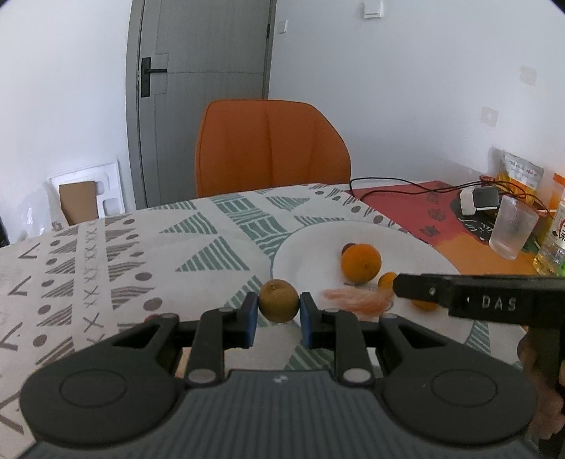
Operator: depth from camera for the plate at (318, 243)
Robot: 290 mm
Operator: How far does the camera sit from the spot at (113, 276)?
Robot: 240 mm
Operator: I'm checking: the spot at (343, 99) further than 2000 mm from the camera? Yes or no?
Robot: no
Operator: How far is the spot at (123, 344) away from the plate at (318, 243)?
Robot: 239 mm
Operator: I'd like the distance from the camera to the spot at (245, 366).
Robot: 179 mm
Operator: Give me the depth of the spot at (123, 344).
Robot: 70 mm
